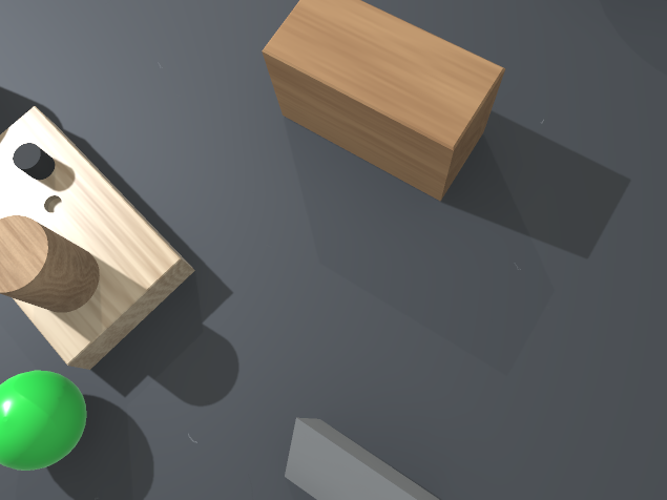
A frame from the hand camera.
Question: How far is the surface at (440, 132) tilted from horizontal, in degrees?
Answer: 0

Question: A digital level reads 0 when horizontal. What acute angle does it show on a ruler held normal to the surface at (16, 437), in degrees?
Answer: 66

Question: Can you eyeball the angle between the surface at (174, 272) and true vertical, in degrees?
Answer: 1

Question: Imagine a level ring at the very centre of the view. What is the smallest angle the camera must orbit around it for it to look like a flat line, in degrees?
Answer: 73

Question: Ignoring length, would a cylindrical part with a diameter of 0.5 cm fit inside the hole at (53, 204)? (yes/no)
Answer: yes

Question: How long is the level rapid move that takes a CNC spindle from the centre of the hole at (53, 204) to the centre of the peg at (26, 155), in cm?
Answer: 2.1

